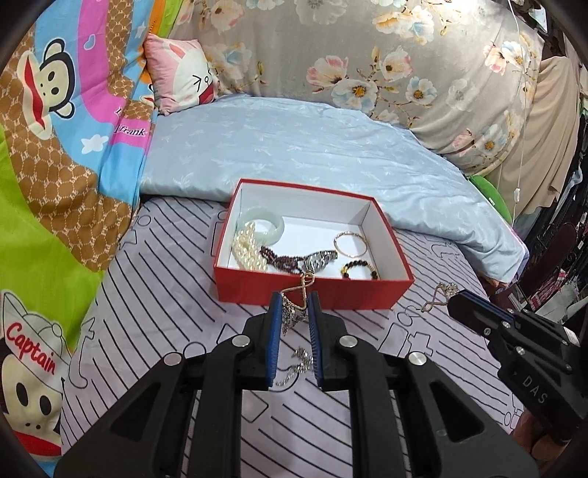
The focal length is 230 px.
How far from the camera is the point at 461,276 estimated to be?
356 millimetres

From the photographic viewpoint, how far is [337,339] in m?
0.080

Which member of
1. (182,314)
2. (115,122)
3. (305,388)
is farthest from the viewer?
(115,122)

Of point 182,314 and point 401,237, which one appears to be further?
point 401,237

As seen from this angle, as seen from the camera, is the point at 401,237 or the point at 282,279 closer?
the point at 282,279

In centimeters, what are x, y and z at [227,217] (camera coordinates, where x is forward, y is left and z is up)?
(27.0, 8.2, 2.6)

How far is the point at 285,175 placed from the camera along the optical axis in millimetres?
431

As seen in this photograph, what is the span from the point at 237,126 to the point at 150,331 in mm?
591

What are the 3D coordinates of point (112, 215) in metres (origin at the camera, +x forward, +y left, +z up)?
(0.306, 0.324, 0.041)

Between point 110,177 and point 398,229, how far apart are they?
1.891ft

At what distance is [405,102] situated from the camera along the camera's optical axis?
0.889 metres

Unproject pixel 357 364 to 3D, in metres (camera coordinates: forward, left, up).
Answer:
(0.066, -0.021, -0.042)

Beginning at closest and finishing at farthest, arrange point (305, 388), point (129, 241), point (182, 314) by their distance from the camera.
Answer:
point (305, 388) → point (182, 314) → point (129, 241)

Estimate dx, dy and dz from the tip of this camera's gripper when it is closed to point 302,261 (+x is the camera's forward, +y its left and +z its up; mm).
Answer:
(191, -12, 3)

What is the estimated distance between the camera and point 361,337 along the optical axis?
24.7 centimetres

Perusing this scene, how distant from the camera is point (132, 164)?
0.340 meters

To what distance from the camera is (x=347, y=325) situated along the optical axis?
0.839 feet

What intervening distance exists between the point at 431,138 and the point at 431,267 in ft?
3.198

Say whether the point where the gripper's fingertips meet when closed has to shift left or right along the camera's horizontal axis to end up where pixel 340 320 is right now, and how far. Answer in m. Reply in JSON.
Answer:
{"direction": "right", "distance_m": 0.021}

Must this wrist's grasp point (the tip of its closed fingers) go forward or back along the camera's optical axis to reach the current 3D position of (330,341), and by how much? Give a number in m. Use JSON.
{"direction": "back", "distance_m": 0.050}

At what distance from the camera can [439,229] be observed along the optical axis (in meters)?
0.428

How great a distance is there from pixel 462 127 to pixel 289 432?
1366mm

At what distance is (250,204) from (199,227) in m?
0.095

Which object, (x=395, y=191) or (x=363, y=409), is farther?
(x=395, y=191)

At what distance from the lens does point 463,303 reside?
0.120 metres

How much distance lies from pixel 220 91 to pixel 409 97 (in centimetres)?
93.4

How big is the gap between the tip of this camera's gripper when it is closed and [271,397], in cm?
13.4
